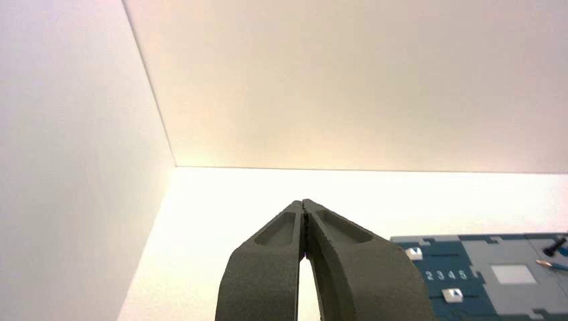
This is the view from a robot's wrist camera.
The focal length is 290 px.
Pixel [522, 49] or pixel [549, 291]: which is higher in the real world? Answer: Pixel [522, 49] is higher.
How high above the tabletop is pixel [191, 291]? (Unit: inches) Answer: It's 0.0 in up.
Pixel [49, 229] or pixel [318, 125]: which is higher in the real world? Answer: It's pixel [49, 229].
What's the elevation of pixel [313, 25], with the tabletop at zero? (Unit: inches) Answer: It's 11.4 in up.
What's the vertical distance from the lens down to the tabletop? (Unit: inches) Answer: The camera is at 18.1 in.
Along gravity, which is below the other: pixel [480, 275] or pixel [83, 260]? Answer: It's pixel [480, 275].
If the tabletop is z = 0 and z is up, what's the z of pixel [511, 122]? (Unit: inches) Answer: It's 5.0 in up.
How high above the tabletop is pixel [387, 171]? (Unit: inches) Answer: It's 0.0 in up.
